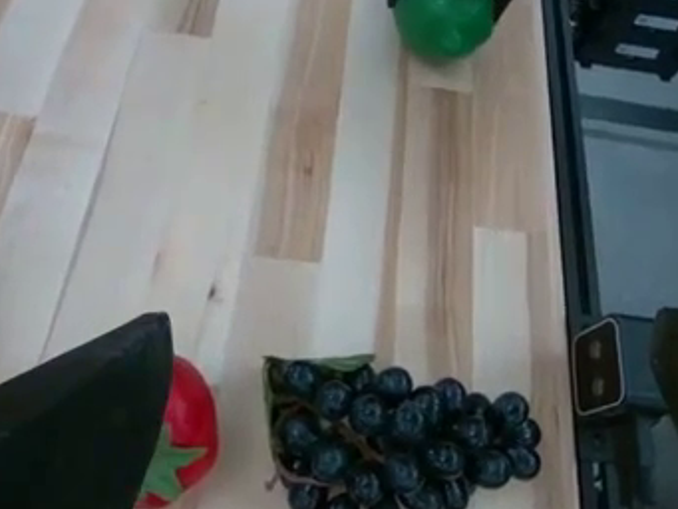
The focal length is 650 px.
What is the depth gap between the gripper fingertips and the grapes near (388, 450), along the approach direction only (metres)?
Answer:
approx. 0.129 metres
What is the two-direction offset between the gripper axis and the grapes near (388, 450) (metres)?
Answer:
right: 0.004 metres; down: 0.127 metres
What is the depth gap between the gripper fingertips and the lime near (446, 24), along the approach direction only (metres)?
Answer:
approx. 0.324 metres
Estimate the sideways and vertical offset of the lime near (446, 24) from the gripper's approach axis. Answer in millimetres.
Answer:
right: 46 millimetres; up: 38 millimetres
